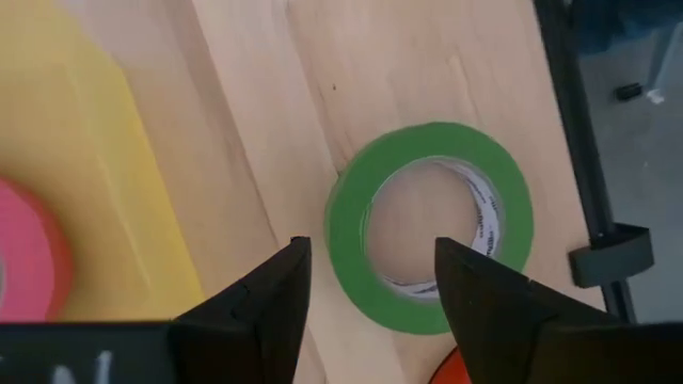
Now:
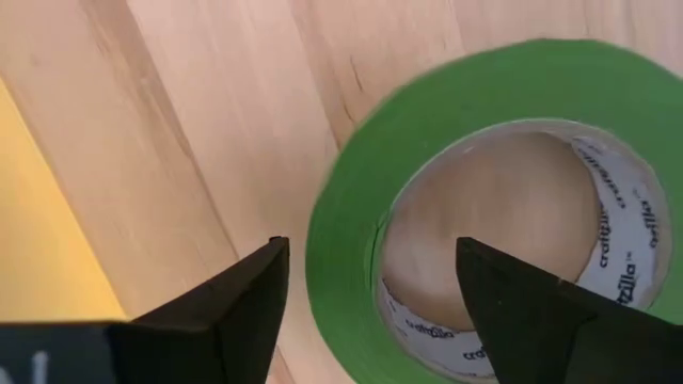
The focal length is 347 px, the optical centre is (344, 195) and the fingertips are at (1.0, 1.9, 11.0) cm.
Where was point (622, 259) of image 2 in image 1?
[488, 229]
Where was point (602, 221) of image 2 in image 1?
[478, 212]
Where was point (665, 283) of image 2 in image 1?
[504, 236]
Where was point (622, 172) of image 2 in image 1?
[482, 184]
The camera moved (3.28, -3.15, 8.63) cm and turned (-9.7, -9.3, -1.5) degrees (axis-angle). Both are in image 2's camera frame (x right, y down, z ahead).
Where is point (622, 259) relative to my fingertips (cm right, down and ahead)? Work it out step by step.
In image 1: (488, 229)
Lens distortion: small
With the camera's turn undone = (488, 229) rotated by (9.7, 9.3, 1.5) degrees = (559, 175)
Shift in y = 175 - 259 = -84 px
Pixels from centre = 175 - 195 = -20 px
Depth = (focal length * move down - pixels from centre * move ahead) / shift = (347 * (-3.15) - (-20) * 8.63) / (-84) = (-1093.05 - (-172.6)) / (-84) = -920.45 / (-84) = 11.0 cm
Right of the camera ~ 9.0 cm
Down from the camera ~ 2.1 cm
Offset = (right, down, depth) - fingertips = (9.0, 2.1, 11.0) - (1.0, 1.9, 11.0) = (8.0, 0.2, 0.0) cm
Would closing now pinch that exact spot? no
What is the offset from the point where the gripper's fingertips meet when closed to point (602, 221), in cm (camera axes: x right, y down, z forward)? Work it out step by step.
In image 1: (478, 212)
Lens distortion: small
With the camera's turn undone = (478, 212) rotated by (9.7, 9.3, 1.5) degrees = (549, 156)
Shift in y = 156 - 221 = -65 px
Pixels from centre = 156 - 195 = -39 px
Depth = (focal length * move down - pixels from centre * move ahead) / shift = (347 * (-3.15) - (-39) * 8.63) / (-65) = (-1093.05 - (-336.57)) / (-65) = -756.48 / (-65) = 11.6 cm
Right of the camera ~ 8.8 cm
Down from the camera ~ 0.9 cm
Offset = (right, down, depth) - fingertips = (8.8, 0.9, 11.6) - (1.0, 1.9, 11.0) = (7.8, -1.0, 0.6) cm
Would closing now pinch that exact spot? no
